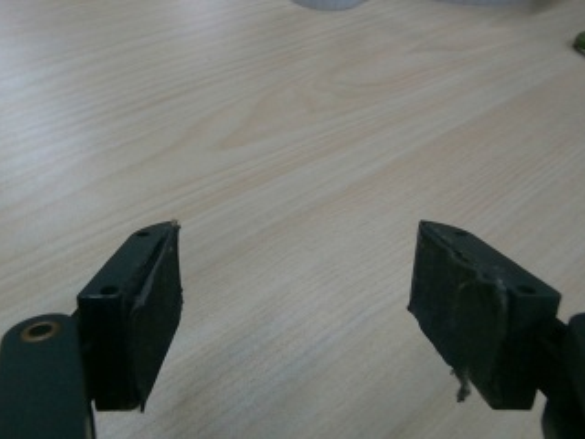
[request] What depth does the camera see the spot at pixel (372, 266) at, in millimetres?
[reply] Approx. 152 millimetres.
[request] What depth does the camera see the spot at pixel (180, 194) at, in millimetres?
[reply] Approx. 166 millimetres.
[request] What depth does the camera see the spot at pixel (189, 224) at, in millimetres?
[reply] Approx. 156 millimetres.
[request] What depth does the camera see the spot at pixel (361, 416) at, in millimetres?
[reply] Approx. 116 millimetres.
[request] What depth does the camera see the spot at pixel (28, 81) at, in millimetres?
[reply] Approx. 212 millimetres.
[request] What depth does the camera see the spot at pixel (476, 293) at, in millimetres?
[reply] Approx. 77 millimetres.
